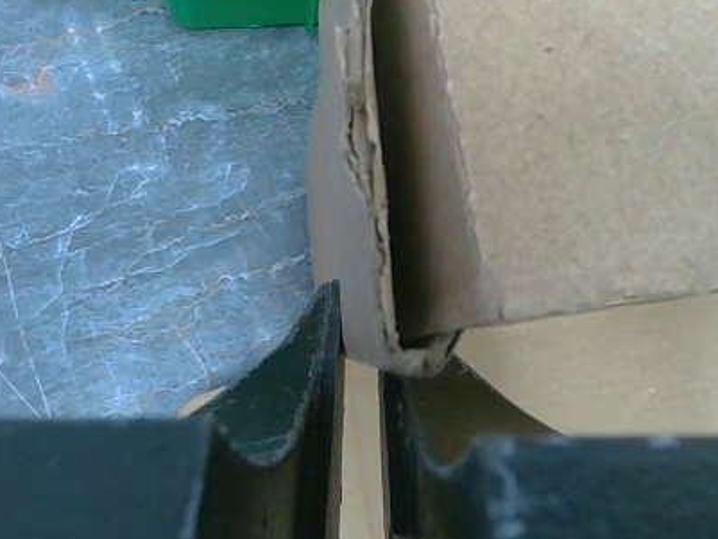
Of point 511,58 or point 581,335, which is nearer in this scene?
point 511,58

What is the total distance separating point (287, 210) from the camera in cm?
24.7

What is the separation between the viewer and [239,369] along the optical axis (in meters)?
0.232

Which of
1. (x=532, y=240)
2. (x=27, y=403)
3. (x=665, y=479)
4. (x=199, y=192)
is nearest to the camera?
(x=665, y=479)

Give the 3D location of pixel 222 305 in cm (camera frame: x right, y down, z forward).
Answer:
(-4.5, 1.1, 23.6)

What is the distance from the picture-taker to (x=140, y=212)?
239mm

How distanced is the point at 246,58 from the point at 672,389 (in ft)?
0.639

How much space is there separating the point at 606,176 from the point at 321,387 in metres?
0.048

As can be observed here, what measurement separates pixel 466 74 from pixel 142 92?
0.199 m

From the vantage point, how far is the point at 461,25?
78mm

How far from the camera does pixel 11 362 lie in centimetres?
22.2

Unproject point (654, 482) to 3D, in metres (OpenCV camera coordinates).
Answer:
(0.014, 0.010, 0.033)

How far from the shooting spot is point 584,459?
3.4 cm

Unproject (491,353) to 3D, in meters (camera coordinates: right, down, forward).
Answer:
(0.045, 0.028, 0.242)

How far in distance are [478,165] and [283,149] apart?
0.185 m

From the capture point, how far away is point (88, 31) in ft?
0.824

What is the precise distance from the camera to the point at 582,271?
0.072 m

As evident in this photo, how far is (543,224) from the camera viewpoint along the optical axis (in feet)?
0.238

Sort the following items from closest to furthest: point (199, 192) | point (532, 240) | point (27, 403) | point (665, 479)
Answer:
point (665, 479)
point (532, 240)
point (27, 403)
point (199, 192)

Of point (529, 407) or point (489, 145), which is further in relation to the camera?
point (529, 407)

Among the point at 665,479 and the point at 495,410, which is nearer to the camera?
the point at 665,479

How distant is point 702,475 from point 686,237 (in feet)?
0.152
